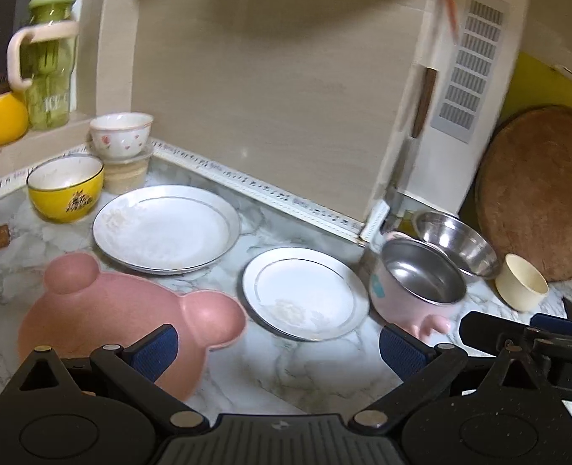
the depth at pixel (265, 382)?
10.9 inches
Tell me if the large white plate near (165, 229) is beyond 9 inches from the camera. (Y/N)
Y
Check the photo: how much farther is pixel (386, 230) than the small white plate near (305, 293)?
6.9 inches
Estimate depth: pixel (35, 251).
13.4 inches
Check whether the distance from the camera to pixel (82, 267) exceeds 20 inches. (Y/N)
N
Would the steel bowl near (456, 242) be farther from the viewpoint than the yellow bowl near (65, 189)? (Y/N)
Y
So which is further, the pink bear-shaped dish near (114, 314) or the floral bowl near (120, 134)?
the floral bowl
